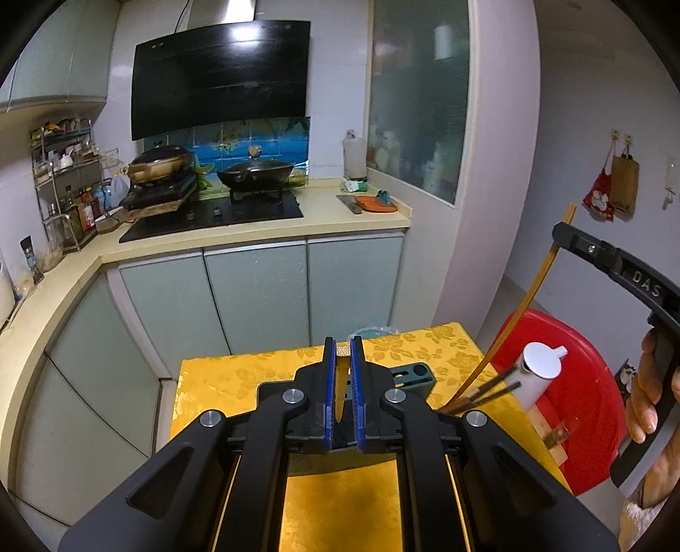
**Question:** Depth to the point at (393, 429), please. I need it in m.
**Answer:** About 0.066 meters

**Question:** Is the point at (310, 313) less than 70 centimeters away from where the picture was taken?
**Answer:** No

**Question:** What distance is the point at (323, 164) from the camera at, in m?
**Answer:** About 1.299 meters

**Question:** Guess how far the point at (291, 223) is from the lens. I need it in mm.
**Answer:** About 866 millimeters

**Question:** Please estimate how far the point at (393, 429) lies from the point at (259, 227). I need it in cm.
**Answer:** About 85.3 centimeters

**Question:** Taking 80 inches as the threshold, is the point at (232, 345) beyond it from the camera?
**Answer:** No

